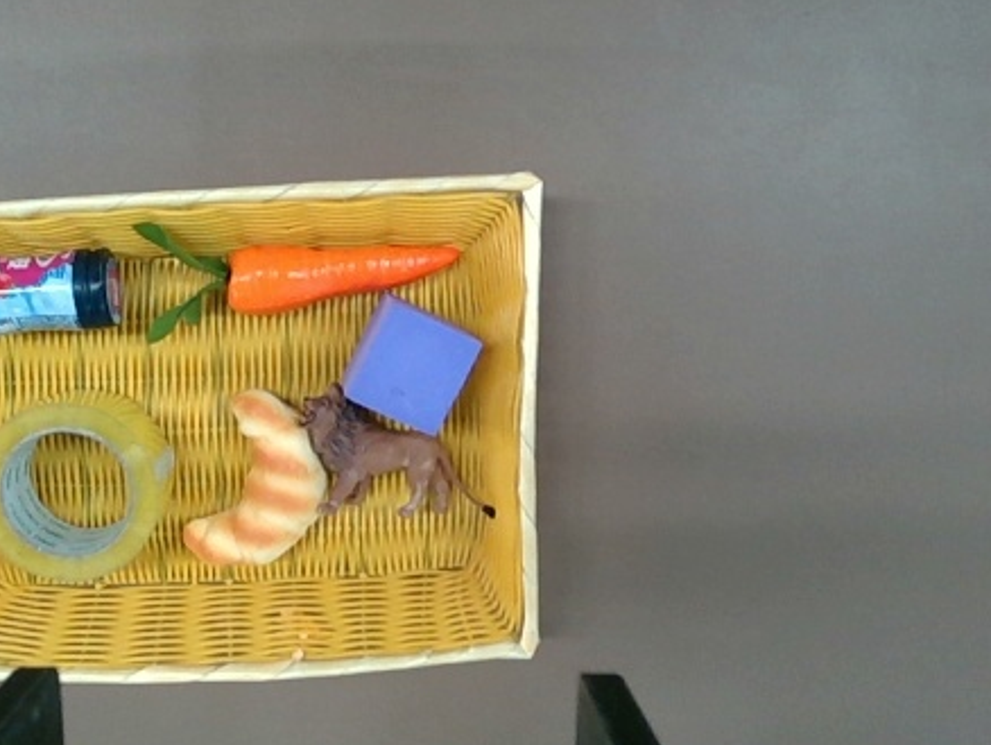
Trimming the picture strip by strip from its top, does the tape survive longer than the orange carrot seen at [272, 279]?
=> Yes.
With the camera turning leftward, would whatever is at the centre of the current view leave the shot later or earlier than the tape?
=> Earlier.
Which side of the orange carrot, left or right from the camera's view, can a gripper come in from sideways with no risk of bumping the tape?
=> Right.
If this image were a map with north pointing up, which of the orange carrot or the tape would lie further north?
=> The orange carrot.
